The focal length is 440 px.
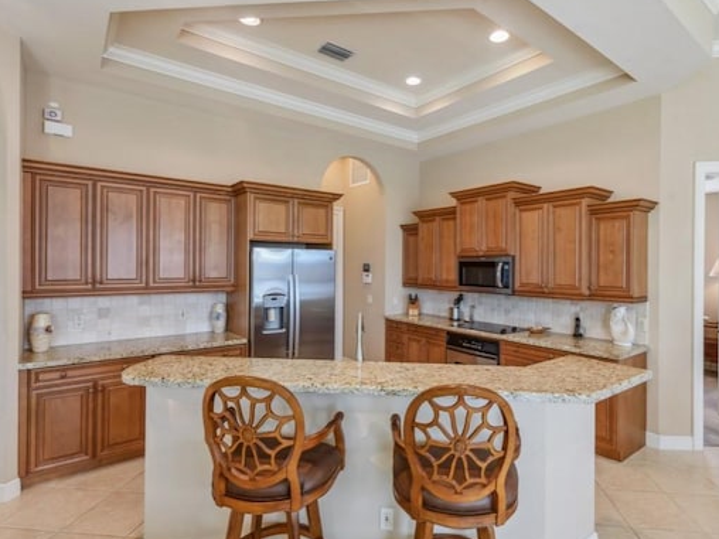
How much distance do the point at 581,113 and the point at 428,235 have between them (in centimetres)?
214

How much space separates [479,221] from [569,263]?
1.08 metres

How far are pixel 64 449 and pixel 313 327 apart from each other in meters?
2.14

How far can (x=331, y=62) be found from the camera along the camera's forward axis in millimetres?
4068

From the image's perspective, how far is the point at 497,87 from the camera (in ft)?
13.5

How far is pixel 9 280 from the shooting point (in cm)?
309

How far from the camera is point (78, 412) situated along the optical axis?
3366 millimetres

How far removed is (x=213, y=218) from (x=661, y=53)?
389 cm

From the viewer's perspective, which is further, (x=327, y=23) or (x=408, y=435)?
(x=327, y=23)

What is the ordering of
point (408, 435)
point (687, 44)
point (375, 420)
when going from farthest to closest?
1. point (687, 44)
2. point (375, 420)
3. point (408, 435)

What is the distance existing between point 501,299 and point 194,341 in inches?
128

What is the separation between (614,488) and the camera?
116 inches

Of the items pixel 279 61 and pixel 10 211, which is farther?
pixel 279 61

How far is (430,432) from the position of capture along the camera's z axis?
2.12 meters

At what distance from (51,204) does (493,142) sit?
4.35 meters

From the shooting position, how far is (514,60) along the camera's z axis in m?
3.87

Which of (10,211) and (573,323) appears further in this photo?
(573,323)

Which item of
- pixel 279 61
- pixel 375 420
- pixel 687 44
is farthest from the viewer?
pixel 279 61

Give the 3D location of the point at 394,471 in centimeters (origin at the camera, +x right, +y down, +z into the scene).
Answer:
(16, 88, 189)

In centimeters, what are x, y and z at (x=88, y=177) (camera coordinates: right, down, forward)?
(-211, -72, 364)

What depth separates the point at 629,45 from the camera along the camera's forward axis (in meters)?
2.92

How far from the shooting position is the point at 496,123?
4668 millimetres

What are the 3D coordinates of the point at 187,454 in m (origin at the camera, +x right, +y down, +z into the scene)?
(-0.86, 0.94, 2.29)
